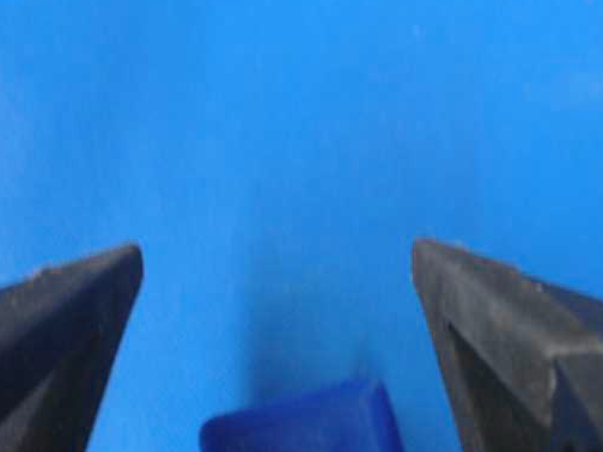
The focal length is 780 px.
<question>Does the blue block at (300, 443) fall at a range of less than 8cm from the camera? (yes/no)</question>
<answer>no</answer>
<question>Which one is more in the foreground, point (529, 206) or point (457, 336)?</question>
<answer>point (457, 336)</answer>
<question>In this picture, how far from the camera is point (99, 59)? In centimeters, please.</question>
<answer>23.2cm</answer>
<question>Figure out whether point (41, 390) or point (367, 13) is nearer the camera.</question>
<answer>point (41, 390)</answer>
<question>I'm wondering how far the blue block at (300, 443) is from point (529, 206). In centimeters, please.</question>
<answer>10.1cm</answer>
